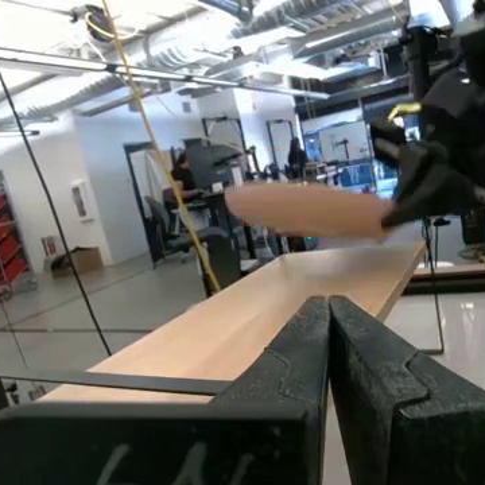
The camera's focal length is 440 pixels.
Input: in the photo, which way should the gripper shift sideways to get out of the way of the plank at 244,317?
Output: Right.
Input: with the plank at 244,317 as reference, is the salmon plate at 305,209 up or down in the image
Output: Up.
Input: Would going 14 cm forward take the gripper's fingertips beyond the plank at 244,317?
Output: No.
